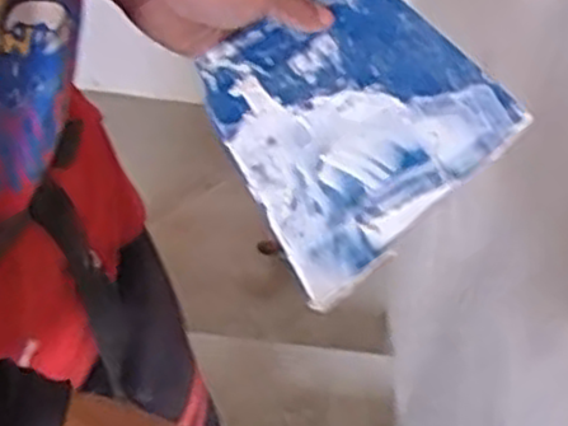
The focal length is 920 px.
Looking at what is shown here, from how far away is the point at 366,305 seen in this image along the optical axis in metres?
1.93

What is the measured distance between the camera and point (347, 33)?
550mm

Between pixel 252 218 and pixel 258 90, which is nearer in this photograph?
pixel 258 90

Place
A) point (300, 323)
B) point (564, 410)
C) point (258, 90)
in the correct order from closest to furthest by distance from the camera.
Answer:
1. point (258, 90)
2. point (564, 410)
3. point (300, 323)

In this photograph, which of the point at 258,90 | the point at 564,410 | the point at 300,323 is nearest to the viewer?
the point at 258,90

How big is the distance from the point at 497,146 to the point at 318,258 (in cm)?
15.8

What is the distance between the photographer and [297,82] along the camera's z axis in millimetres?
519

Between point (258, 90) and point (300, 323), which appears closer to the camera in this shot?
point (258, 90)

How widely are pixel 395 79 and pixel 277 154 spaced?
10.6 centimetres

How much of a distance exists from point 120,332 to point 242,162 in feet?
0.56

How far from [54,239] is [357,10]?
0.758 ft

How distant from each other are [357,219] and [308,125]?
6.0cm

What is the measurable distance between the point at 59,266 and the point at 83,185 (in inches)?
1.84

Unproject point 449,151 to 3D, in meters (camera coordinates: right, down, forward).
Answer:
(0.097, -0.036, 0.549)

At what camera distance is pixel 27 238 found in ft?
1.52

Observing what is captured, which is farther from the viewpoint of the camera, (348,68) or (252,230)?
(252,230)

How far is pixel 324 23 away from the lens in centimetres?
53.5

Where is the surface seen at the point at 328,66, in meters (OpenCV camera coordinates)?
(0.026, -0.085, 0.534)

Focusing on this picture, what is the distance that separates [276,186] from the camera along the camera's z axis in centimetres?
48.1

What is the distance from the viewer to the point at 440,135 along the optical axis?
21.74 inches

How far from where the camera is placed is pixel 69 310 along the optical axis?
19.76 inches

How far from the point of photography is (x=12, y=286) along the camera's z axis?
1.509 feet

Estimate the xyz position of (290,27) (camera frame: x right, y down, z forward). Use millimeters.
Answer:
(4, -107, 527)
